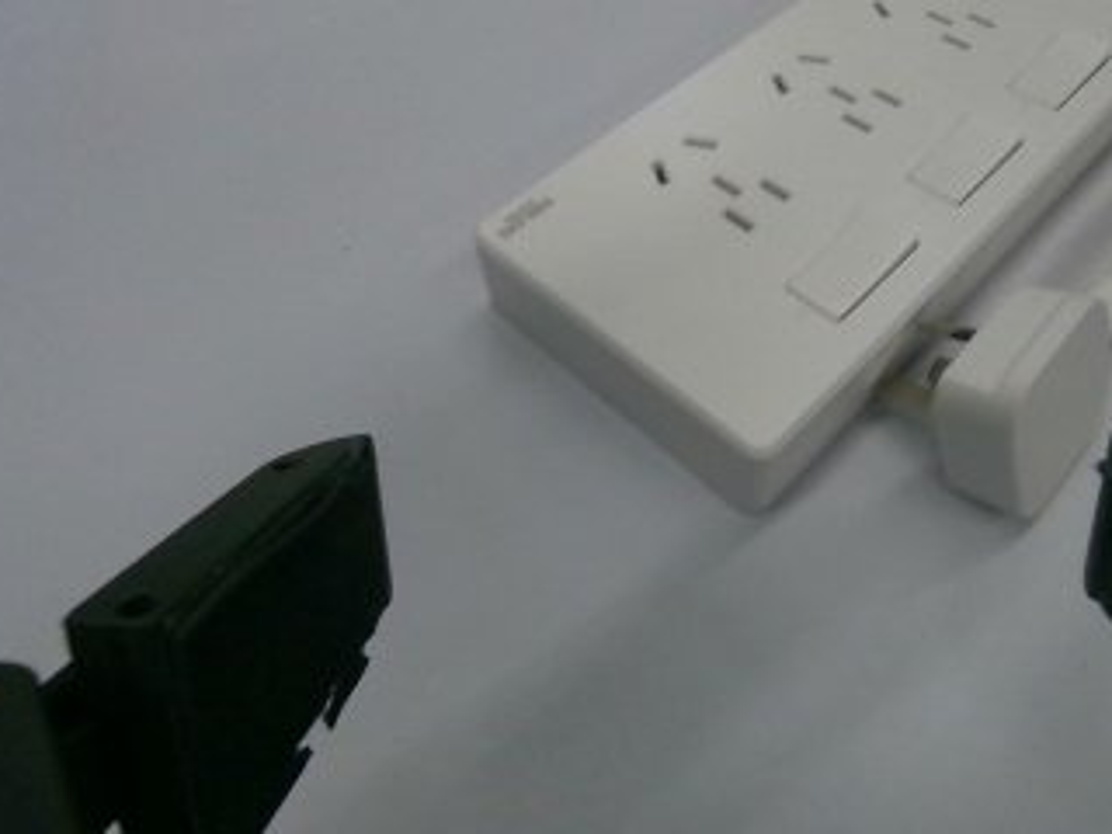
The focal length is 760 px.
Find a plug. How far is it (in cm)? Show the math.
Location: (1023, 387)
Opposite edges: (959, 488), (1091, 300)
Size in pixels = sqrt((1091 - 959)^2 + (488 - 300)^2) = 230 px
True size: about 4.2 cm
Distance from the camera = focal length * true size / size in pixels = 760 * 4.2 / 230 = 13.9 cm
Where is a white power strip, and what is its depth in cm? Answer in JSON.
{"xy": [731, 262], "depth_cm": 16.1}
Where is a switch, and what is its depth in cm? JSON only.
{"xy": [981, 144], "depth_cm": 17.7}
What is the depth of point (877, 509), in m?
0.16
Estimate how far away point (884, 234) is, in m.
0.16
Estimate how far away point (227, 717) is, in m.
0.06
